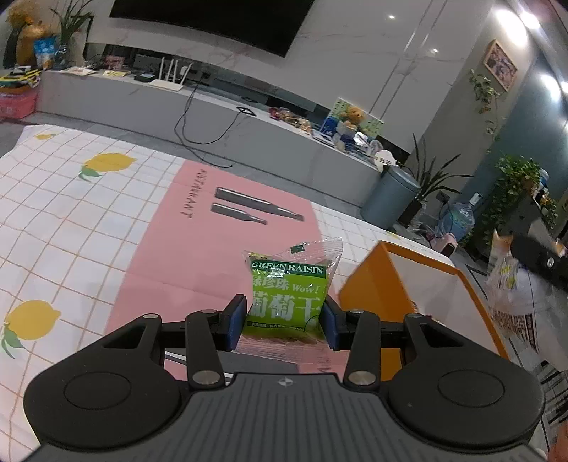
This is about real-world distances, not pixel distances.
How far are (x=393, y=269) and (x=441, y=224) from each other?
7.512 ft

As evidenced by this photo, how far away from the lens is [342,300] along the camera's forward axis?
0.376 meters

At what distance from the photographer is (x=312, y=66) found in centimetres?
138.2

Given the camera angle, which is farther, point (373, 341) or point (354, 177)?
point (354, 177)

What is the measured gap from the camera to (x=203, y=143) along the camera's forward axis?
1.412 m

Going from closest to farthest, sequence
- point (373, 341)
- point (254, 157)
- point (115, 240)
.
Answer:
point (373, 341)
point (115, 240)
point (254, 157)

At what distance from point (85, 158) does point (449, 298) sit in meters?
0.704

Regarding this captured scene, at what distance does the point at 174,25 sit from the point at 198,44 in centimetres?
21.9

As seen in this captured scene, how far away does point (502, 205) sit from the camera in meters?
1.925

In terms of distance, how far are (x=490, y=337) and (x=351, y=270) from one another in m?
0.274

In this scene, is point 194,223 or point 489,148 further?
point 489,148

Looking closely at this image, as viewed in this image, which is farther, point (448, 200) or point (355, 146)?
point (448, 200)

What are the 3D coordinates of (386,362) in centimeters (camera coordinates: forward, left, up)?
(25.0, -11.0, -13.5)

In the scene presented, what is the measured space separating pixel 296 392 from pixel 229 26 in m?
1.642

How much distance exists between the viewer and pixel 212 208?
0.422 metres

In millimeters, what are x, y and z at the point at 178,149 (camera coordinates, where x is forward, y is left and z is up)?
(1355, 603, 499)

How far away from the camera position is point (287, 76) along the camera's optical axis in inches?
55.98

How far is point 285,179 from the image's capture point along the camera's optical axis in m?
1.606

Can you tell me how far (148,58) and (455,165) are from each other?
8.091ft

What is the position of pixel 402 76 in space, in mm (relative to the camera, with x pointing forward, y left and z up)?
(1424, -800, 1093)

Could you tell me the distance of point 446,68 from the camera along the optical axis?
1.355 meters

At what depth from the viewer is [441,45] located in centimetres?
124.1

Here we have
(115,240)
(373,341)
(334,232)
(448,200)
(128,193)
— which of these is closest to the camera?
(373,341)
